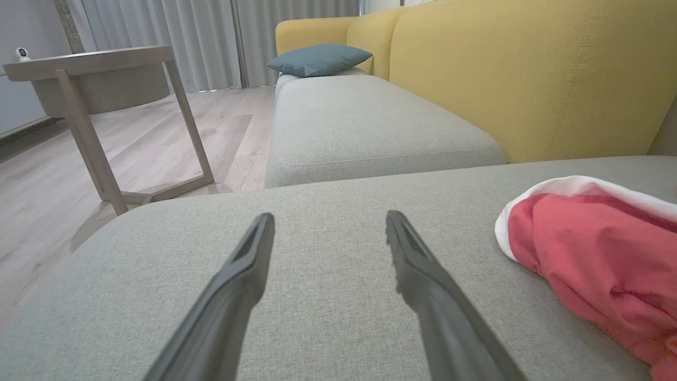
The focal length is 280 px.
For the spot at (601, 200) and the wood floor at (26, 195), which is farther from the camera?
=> The wood floor at (26, 195)
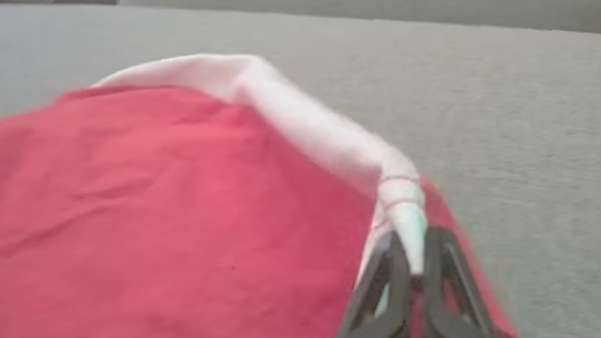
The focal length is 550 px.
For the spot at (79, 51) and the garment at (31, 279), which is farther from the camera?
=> The spot at (79, 51)
